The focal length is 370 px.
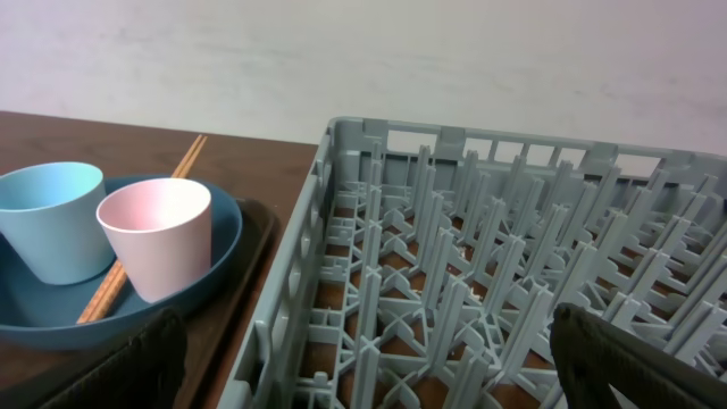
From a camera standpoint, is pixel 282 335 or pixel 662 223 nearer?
pixel 282 335

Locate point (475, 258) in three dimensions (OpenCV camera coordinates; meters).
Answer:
(0.111, 0.053, 0.353)

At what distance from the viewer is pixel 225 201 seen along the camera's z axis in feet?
1.194

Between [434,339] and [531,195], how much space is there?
0.244m

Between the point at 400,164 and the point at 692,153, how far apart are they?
1.187 feet

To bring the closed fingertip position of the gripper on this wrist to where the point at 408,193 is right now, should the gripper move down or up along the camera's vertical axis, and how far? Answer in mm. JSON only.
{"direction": "up", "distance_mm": 46}

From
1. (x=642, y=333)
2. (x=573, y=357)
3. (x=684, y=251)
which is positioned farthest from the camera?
(x=684, y=251)

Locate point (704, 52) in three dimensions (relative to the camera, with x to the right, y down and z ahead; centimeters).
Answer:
(48.0, -20.9, 51.0)

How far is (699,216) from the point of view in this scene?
0.465m

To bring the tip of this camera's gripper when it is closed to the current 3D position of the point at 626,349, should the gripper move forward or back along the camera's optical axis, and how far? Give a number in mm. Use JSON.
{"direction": "back", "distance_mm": 26}

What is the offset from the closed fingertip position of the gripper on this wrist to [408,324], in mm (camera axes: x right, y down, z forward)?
(38, 61, 196)

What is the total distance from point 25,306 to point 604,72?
717 millimetres

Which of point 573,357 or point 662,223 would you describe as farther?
point 662,223

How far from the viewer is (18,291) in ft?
0.959

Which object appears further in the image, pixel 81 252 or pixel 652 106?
pixel 652 106

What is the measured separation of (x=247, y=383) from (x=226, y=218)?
230 mm

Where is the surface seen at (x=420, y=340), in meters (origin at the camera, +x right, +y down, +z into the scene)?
(0.047, 0.105, 0.281)

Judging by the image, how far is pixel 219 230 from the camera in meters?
0.355

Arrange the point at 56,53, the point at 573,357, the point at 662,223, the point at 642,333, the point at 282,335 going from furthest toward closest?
the point at 56,53 → the point at 662,223 → the point at 642,333 → the point at 282,335 → the point at 573,357

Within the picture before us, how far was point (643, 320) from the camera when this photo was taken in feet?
1.055

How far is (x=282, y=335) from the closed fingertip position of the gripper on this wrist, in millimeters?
125

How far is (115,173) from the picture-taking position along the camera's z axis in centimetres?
48.5

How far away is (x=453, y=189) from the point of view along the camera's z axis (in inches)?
18.17

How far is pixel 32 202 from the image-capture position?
298 mm

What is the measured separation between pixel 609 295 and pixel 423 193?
20.0 centimetres

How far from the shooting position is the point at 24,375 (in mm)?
243

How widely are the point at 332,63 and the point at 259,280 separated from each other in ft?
1.176
